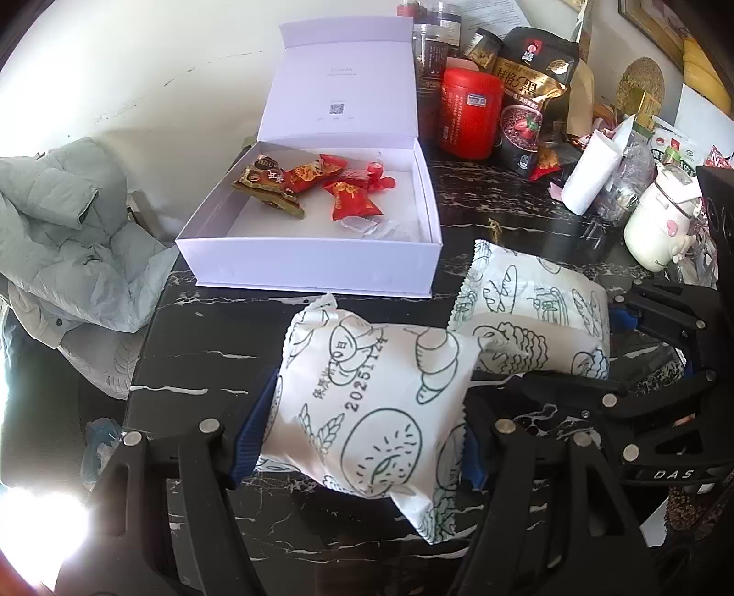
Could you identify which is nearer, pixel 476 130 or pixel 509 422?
pixel 509 422

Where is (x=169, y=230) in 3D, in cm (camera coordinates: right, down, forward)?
(-62.2, -20.9, 75.9)

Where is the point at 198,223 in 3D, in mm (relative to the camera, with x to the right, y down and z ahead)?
(-156, -69, 238)

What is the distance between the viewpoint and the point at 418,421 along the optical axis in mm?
75

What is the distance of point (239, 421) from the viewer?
0.07 metres

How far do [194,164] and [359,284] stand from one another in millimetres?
668

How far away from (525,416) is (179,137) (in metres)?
0.85

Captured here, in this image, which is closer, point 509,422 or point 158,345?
point 509,422

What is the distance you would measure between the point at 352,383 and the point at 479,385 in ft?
0.47

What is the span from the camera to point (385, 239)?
280 millimetres

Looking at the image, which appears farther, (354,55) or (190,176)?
(190,176)

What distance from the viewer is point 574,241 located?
0.29m

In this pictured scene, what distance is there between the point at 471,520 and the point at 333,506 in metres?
0.09

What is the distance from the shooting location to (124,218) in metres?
0.60

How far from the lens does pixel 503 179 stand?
38.1 cm

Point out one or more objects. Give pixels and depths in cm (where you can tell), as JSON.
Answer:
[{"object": "red canister", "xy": [470, 119], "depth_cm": 35.5}, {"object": "white mug", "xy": [656, 229]}, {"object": "dark snack bag", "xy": [532, 92], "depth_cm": 29.8}, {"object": "open white box", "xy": [317, 266], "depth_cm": 22.0}, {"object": "white bread packet", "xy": [372, 399], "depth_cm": 8.0}, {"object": "white paper roll", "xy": [590, 174]}]

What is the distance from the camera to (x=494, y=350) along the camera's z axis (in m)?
0.11

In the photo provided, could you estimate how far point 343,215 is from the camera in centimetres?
28.2
